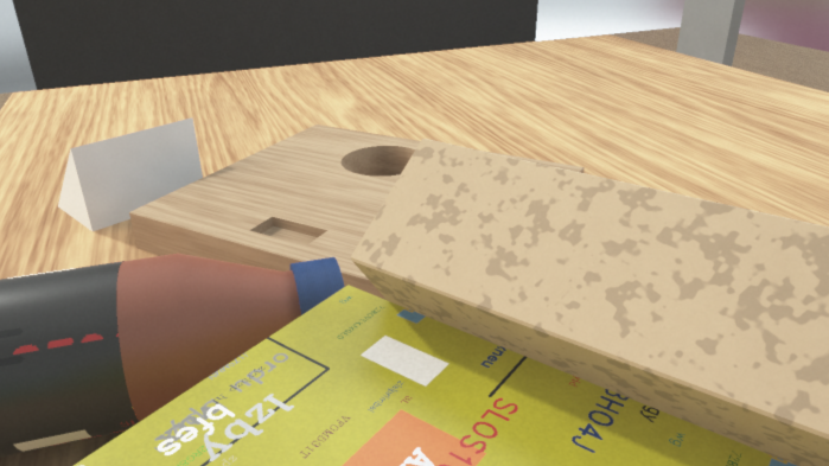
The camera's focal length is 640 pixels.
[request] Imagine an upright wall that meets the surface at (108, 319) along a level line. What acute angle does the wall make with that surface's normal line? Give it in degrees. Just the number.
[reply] 39
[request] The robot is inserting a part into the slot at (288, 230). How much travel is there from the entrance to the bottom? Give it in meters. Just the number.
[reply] 0.004
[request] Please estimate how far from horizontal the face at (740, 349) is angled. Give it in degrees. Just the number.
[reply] 35
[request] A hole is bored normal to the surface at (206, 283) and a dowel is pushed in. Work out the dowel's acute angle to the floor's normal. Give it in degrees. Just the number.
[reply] 27
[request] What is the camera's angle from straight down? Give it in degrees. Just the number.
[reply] 63
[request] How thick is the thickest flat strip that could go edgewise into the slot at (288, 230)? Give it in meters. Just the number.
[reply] 0.014
